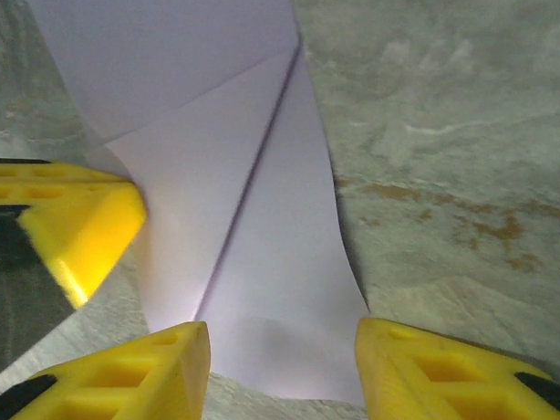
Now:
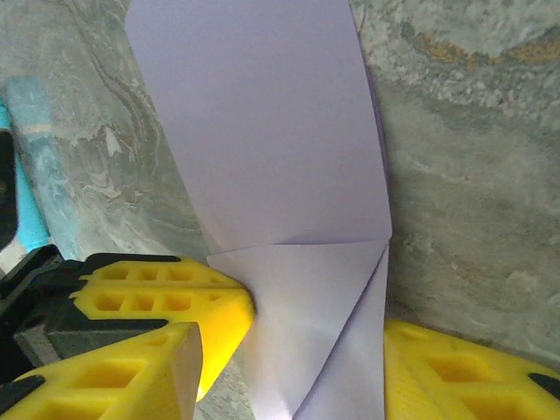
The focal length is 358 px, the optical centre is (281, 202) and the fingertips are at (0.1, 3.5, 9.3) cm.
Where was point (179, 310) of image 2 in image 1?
[45, 198]
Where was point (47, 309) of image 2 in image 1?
out of view
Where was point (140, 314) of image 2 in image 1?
out of view
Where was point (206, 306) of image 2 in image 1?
[82, 195]
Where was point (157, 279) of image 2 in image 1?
[16, 176]
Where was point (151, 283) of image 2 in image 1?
[9, 179]
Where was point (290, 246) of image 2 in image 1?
[177, 112]
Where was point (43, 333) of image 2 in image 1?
out of view
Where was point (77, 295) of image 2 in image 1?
out of view
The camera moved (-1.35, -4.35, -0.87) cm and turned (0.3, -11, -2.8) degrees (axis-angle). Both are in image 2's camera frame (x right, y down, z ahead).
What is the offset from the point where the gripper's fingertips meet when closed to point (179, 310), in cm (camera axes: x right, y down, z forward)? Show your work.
Match in image 1: (45, 198)
Lens distortion: small
Corrected for the turn = (45, 198) rotated by (-0.3, 11, 2.8) degrees = (134, 191)
Disparity in y = 191 - 310 = -119 px
Pixels from centre = 191 - 202 = -11 px
Depth = (focal length × move down - pixels from centre × move ahead) / disparity = (358 × (-4.35) - (-11) × (-0.87)) / (-119) = (-1557.3 - 9.57) / (-119) = -1566.87 / (-119) = 13.2 cm
Right of the camera = (x - centre x) × depth / focal length = (179 - 281) × 13.2 / 358 = -3.8 cm
Down from the camera = (y - centre y) × depth / focal length = (310 - 202) × 13.2 / 358 = 4.0 cm
Offset = (right, down, depth) - fingertips = (-3.8, 4.0, 13.2) - (0.1, 3.5, 9.3) = (-3.9, 0.5, 3.9) cm
Is that point where the fingertips would close? no
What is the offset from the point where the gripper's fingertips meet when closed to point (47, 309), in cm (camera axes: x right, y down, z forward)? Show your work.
Match in image 1: out of view, so can't triangulate
Depth ≈ 12.3 cm
Right of the camera = (x - centre x) × depth / focal length = (47 - 281) × 12.3 / 358 = -8.0 cm
Down from the camera = (y - centre y) × depth / focal length = (309 - 202) × 12.3 / 358 = 3.7 cm
Offset = (right, down, depth) - fingertips = (-8.0, 3.7, 12.3) - (0.1, 3.5, 9.3) = (-8.1, 0.2, 3.0) cm
Is that point where the fingertips would close? no
